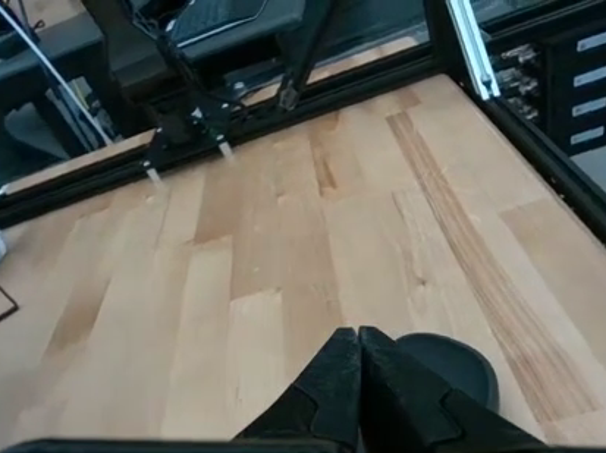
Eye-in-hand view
**Would the right arm have the shorter reach to the textured footbed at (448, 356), if arms stood at the photo's left and right edges?**
yes

**If the textured footbed slid a bit rightward in the camera's view, would the room between it and the gripper become smaller or larger?**
larger

